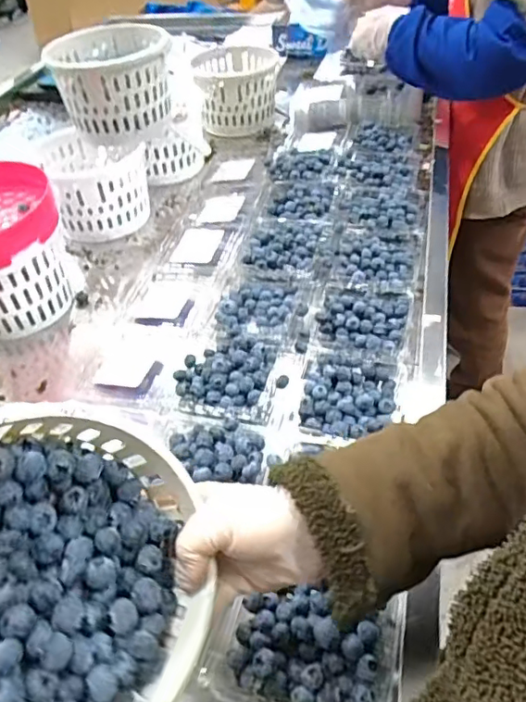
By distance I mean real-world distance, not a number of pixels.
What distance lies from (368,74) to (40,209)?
75.1cm

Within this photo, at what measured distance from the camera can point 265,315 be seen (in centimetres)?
66.8

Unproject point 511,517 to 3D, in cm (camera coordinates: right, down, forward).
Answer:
(14.2, 9.5, 31.9)

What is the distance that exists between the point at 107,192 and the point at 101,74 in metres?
0.151

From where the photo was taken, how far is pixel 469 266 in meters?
1.175

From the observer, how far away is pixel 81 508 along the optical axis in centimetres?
32.1

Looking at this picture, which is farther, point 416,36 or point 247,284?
point 416,36

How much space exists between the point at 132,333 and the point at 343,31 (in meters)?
0.882

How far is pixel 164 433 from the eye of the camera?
0.565 m

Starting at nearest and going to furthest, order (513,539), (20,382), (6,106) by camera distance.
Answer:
(513,539) < (20,382) < (6,106)

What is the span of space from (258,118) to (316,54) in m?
0.395

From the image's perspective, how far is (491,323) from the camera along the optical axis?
4.229ft

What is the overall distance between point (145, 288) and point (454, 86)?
1.921 feet

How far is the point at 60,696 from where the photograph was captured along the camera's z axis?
277 mm

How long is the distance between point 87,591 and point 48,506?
52mm

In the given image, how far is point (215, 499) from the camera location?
0.323 metres

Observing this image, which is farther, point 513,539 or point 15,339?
point 15,339

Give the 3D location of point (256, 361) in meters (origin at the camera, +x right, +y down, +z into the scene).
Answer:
(-0.006, 0.011, 0.590)

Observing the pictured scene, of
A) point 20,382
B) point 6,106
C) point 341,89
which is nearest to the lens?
point 20,382

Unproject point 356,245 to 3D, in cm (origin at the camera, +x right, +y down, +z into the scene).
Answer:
(12.4, -13.9, 73.7)

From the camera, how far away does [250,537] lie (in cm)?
29.9

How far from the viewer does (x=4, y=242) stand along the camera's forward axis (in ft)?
2.058
